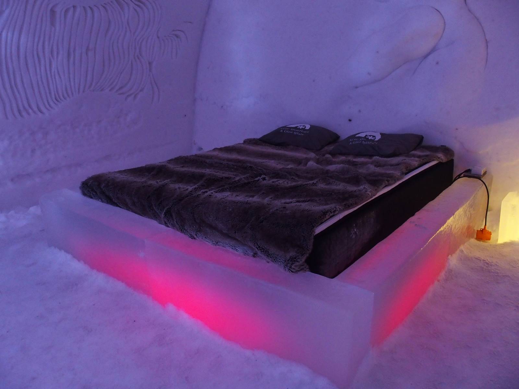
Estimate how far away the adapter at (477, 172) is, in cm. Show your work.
Opposite edges: (467, 169), (486, 174)
Actual span ~ 16.0 cm
Span in the image = sqrt((486 - 467)**2 + (174 - 169)**2) = 20 px
Focal length ~ 420 px
Depth = focal length * actual span / span in the image = 420 * 16.0 / 20 = 336.0 cm
